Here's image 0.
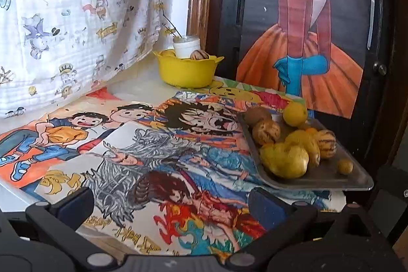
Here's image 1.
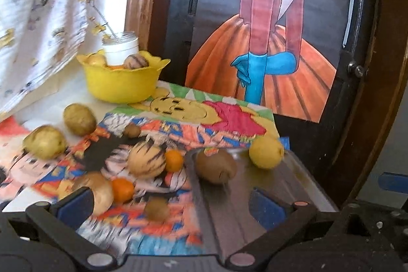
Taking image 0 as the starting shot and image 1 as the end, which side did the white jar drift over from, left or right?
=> right
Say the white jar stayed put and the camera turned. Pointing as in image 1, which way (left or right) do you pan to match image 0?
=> left
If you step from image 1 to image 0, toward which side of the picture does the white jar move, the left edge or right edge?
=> right edge
